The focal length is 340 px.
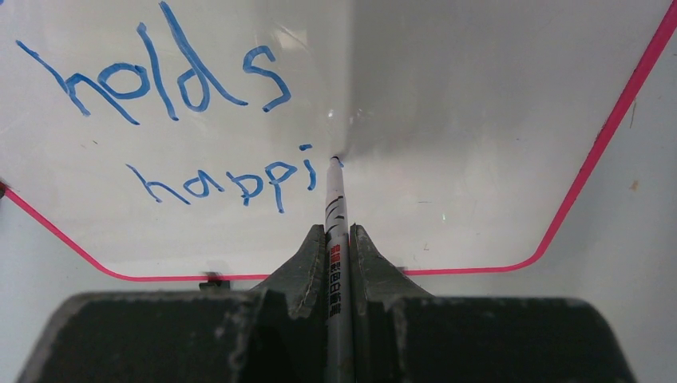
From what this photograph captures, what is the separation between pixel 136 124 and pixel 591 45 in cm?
21.2

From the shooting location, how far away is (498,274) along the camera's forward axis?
0.288 metres

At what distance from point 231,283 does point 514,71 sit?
0.855 feet

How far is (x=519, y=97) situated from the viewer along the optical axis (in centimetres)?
15.6

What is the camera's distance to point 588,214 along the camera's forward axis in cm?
28.0

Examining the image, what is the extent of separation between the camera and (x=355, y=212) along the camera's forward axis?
0.221 metres

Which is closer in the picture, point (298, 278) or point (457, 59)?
point (298, 278)

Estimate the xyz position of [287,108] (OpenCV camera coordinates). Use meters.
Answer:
(-0.026, -0.041, 0.166)

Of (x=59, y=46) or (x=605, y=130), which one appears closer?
(x=59, y=46)

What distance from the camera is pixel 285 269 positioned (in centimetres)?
9.4

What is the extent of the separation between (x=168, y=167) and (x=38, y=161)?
7.5cm

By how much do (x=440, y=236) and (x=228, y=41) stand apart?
0.576ft

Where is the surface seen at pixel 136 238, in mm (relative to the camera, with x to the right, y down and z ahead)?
(-150, 33, 251)

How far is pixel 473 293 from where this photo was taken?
29.1 centimetres

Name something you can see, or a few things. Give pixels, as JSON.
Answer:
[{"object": "white marker", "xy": [335, 199]}]

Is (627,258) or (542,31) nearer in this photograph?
(542,31)

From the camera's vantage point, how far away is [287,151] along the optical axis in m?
0.185

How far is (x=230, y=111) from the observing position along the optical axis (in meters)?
0.168
